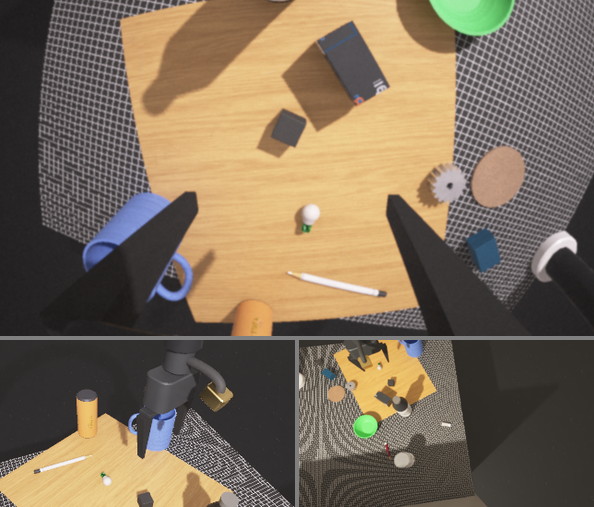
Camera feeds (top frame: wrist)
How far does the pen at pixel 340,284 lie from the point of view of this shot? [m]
0.428 m
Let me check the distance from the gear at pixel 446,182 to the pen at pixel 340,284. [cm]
19.5 cm
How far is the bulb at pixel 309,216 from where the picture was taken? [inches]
14.8 in
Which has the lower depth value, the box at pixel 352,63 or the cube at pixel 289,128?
the box
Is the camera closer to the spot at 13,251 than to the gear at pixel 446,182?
no
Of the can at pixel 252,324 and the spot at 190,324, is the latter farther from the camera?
yes
